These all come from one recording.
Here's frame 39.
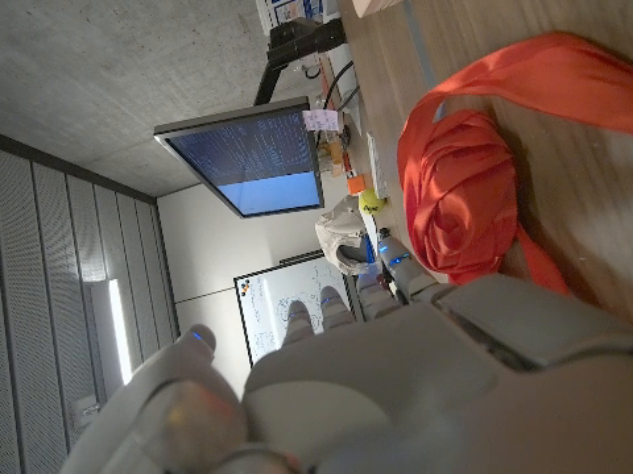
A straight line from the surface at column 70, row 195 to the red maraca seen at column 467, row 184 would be 213.9 cm long.
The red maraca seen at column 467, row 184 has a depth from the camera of 18.6 cm.
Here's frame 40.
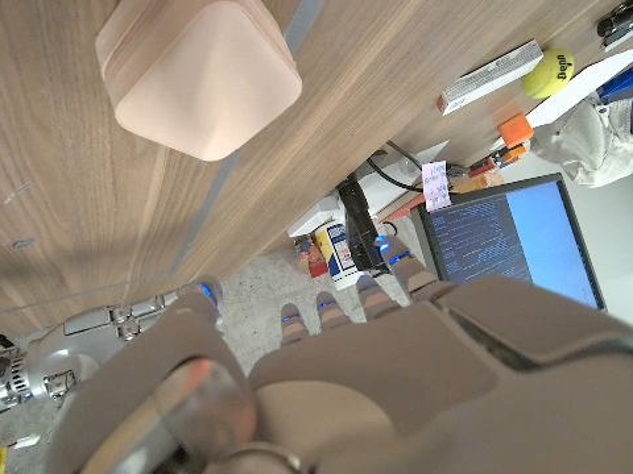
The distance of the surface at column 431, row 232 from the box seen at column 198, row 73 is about 47.8 cm.
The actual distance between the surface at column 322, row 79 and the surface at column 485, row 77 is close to 33.4 cm.
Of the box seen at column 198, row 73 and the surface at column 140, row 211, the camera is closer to the box seen at column 198, row 73.
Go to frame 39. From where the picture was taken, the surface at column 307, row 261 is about 209.6 cm away.
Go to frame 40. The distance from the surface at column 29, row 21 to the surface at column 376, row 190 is 70.0 cm.
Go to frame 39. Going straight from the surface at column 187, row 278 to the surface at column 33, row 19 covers 185.3 cm.
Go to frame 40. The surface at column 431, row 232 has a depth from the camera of 54.9 cm.
